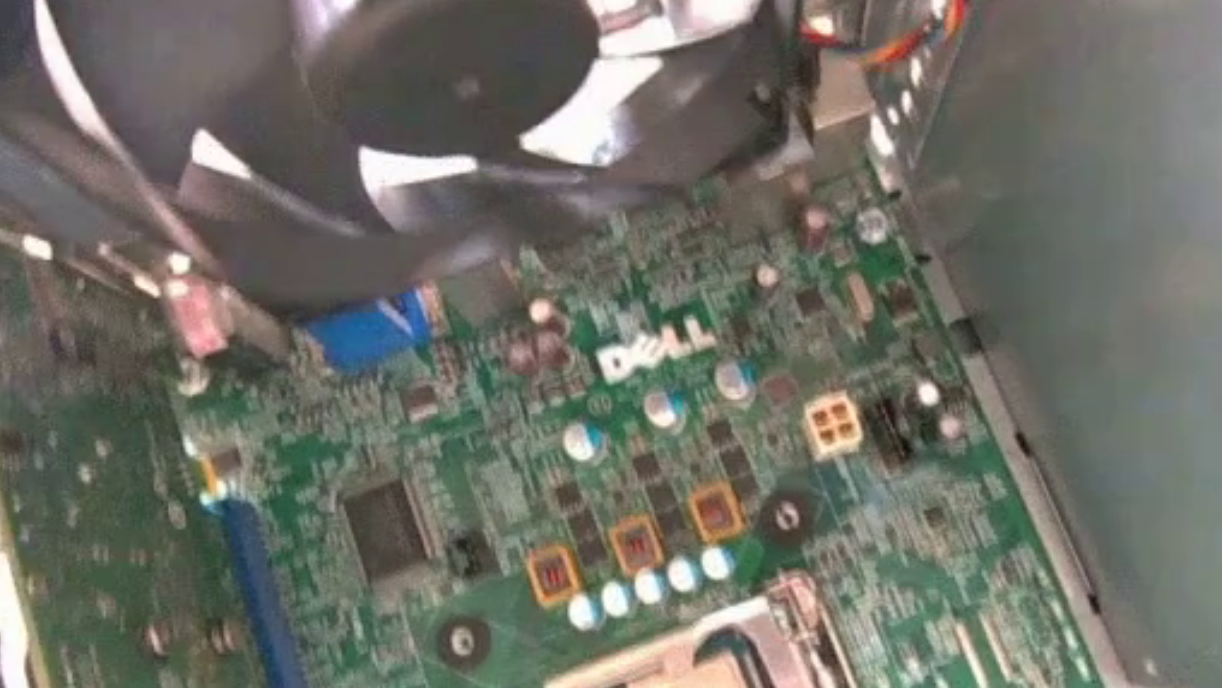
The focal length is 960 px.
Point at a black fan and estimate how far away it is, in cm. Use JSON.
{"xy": [386, 80], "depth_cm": 11.5}
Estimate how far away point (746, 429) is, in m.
0.213
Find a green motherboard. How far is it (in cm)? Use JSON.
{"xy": [665, 554], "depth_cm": 20.7}
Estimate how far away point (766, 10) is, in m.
0.139
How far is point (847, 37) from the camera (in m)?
0.198
